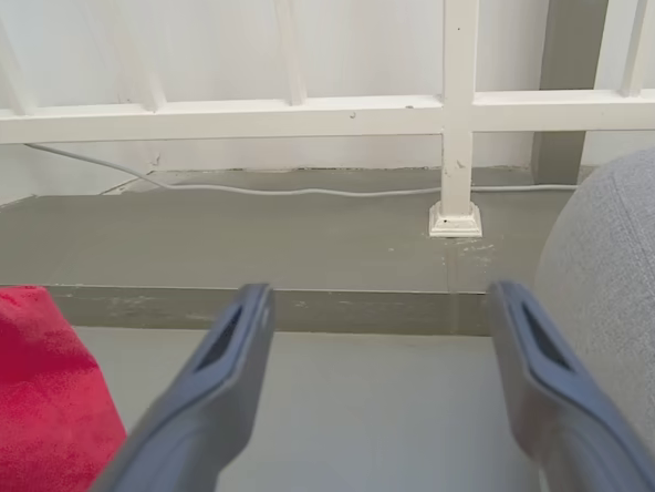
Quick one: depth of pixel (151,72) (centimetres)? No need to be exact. 70 centimetres
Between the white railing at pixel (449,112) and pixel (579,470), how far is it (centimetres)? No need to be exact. 62 centimetres
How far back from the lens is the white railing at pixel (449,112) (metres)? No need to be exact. 0.65 metres
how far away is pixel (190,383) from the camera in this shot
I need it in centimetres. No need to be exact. 8 centimetres
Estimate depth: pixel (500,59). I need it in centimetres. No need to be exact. 84 centimetres
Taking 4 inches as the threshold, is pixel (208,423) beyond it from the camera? no
